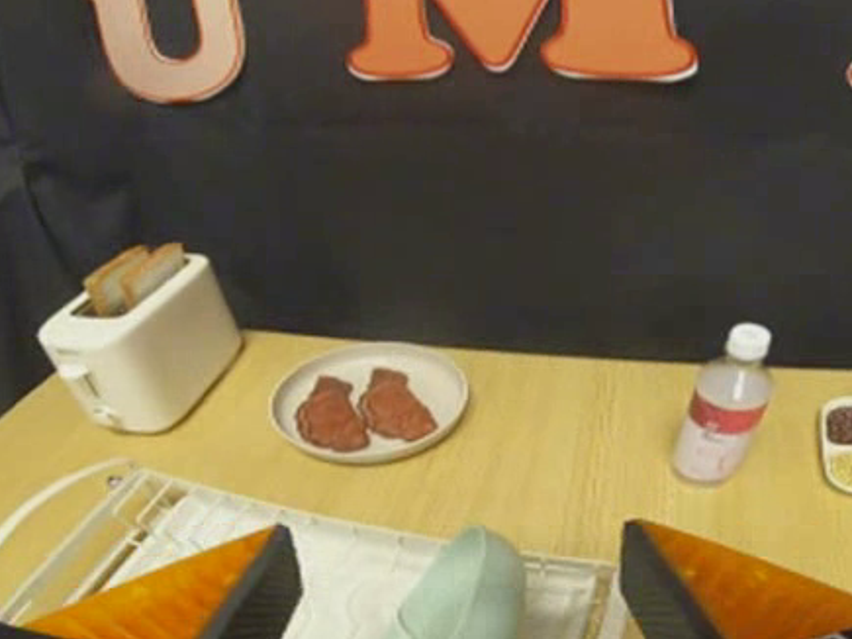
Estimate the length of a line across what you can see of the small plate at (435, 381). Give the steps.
Actual span ≈ 19.0 cm
Opposite edges: (271, 403), (467, 403)
Span in the image = 467 - 271 = 196 px
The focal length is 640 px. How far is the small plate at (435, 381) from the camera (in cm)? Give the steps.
Depth = focal length · actual span / span in the image = 640 · 19.0 / 196 = 62.0 cm
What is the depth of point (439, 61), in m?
0.572
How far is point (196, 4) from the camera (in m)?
0.609
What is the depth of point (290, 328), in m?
0.806
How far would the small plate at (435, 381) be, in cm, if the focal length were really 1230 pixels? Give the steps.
Depth = focal length · actual span / span in the image = 1230 · 19.0 / 196 = 119.2 cm
